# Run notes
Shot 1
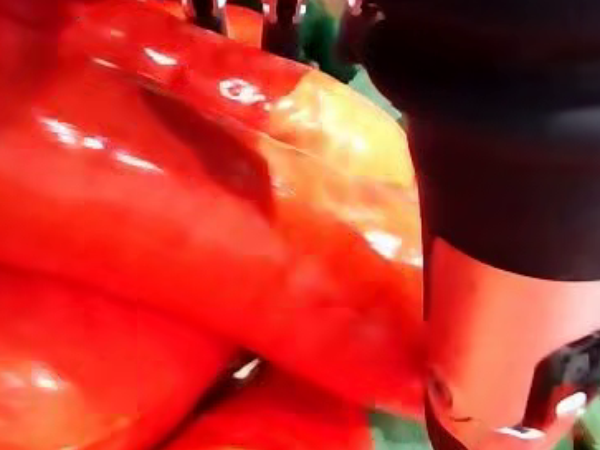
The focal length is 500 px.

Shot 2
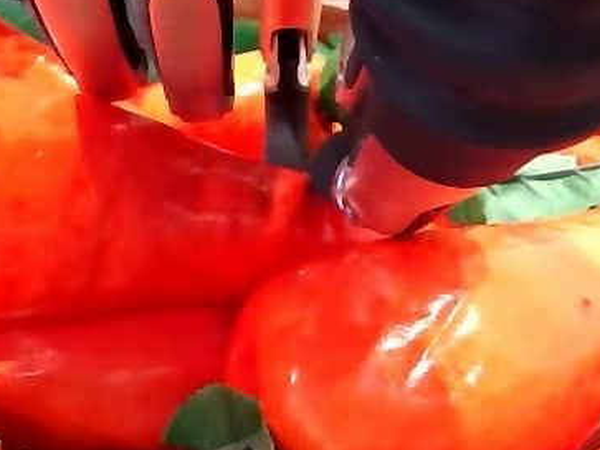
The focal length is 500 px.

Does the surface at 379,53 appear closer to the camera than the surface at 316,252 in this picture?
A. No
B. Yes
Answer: B
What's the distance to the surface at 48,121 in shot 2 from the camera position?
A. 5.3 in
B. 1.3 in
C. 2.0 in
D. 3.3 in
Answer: D
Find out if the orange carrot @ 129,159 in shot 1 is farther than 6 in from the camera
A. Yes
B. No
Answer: B
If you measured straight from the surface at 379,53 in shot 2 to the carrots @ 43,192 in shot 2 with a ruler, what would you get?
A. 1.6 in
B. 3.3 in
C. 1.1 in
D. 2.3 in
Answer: D
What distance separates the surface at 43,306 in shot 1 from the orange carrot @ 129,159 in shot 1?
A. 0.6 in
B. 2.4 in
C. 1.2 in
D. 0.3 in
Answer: C
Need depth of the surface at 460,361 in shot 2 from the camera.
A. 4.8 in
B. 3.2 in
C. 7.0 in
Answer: B
